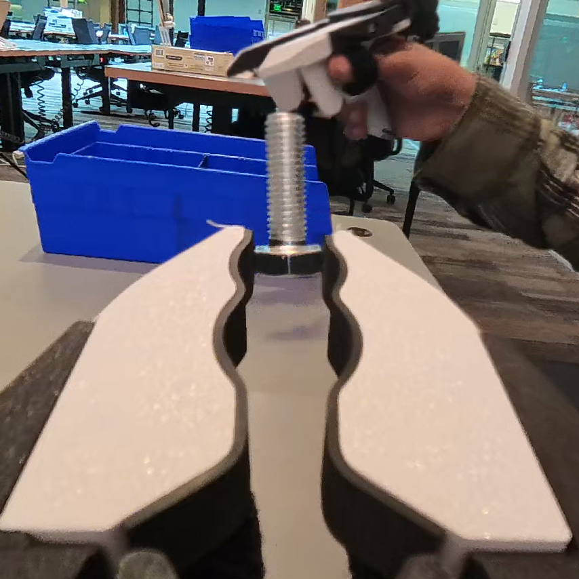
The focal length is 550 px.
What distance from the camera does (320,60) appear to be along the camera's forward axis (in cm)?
39.8

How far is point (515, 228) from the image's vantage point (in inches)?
18.82

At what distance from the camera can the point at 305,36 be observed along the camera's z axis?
390 mm

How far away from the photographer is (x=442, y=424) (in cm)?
7.7

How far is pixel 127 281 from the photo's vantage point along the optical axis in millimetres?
502

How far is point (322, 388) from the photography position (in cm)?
37.5

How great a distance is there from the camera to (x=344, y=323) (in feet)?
0.321
